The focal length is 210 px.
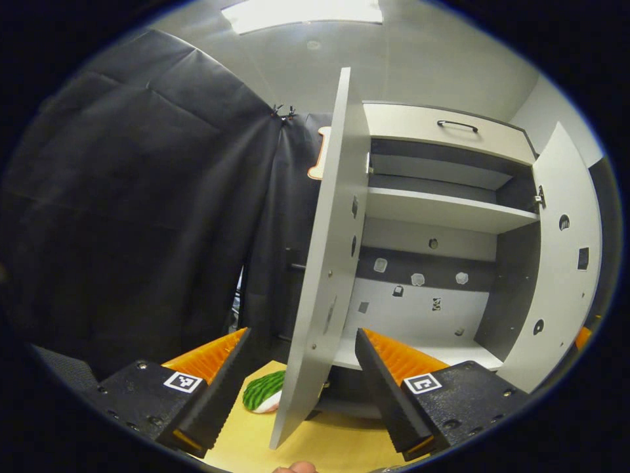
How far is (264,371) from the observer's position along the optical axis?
0.640m

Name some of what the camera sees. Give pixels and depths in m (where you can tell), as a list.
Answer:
- cabinet (445, 210): 0.453 m
- counter (254, 440)

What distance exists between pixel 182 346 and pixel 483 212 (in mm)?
898

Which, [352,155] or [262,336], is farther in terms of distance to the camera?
[262,336]

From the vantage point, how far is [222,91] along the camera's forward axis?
1.688 ft

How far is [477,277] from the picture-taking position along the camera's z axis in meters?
0.522

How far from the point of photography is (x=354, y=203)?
0.281m

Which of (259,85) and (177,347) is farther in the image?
(259,85)

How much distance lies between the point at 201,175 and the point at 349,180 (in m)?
0.475

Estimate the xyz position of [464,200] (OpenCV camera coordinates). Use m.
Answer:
(0.345, -0.096, 0.387)

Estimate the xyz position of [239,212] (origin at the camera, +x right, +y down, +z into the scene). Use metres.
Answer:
(-0.254, -0.093, 0.674)

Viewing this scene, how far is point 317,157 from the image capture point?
0.800 meters

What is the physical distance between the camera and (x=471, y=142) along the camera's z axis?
361mm

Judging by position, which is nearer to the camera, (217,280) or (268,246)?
(217,280)

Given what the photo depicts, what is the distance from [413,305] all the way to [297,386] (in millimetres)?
543

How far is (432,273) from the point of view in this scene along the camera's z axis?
583 mm

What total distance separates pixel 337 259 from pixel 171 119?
586mm

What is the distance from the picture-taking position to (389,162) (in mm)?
576
